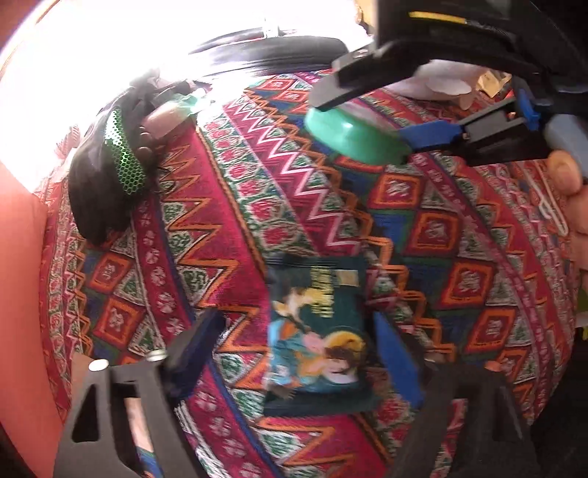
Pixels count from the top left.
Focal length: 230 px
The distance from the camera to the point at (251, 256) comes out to 12.8 centimetres.
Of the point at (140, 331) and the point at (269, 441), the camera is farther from the point at (140, 331).
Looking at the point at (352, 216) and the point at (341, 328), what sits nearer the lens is the point at (341, 328).
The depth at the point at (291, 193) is 14.5 centimetres.
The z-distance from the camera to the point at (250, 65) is 21.7 centimetres.
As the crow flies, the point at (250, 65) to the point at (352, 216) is 24.6 centimetres.
